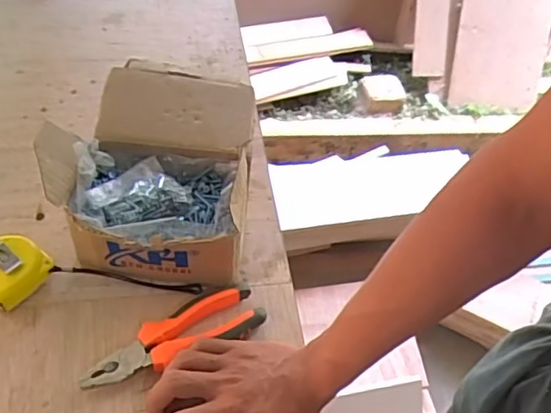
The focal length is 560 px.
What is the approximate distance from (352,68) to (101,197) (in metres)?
2.44

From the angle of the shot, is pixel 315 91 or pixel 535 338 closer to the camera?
pixel 535 338

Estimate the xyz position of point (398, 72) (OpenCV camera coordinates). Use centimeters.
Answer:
(60.7, -66.0, 276.9)

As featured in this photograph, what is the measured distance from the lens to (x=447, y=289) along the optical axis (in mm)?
386

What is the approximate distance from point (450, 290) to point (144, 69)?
42.4cm

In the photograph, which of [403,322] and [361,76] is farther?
[361,76]

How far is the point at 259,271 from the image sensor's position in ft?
1.99

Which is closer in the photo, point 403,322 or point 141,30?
point 403,322

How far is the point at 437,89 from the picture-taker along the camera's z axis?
272.2cm

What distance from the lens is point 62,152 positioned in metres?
0.55

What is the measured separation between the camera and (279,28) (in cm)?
280.5

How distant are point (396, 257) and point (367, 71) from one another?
8.394 feet

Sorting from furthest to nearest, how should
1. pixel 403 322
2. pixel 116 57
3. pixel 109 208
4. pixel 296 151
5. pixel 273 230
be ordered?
1. pixel 296 151
2. pixel 116 57
3. pixel 273 230
4. pixel 109 208
5. pixel 403 322

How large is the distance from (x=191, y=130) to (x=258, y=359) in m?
0.25

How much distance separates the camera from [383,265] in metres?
0.41

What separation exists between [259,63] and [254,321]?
231.0 cm

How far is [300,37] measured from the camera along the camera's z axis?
286.3 cm

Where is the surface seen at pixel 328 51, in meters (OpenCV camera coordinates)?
(0.270, -0.786, 2.858)

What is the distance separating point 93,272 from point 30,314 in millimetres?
70

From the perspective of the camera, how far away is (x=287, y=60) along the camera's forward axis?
9.146 feet

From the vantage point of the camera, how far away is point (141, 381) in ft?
1.68

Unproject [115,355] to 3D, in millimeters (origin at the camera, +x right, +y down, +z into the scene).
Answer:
(-147, 137, 516)

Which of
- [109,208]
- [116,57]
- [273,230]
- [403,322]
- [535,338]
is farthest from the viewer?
[116,57]
